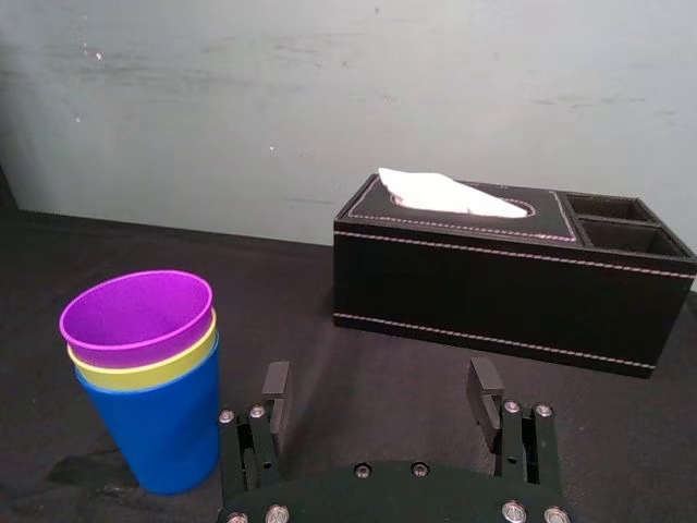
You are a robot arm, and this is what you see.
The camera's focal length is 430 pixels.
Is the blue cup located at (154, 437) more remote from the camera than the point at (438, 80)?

no

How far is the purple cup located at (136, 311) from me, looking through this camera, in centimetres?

about 22.2 centimetres

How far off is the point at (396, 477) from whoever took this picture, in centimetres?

about 12.0 centimetres

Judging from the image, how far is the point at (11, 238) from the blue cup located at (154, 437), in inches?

about 17.7 inches

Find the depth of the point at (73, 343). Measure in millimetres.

about 171 millimetres

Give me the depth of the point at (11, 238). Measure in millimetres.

about 504 millimetres

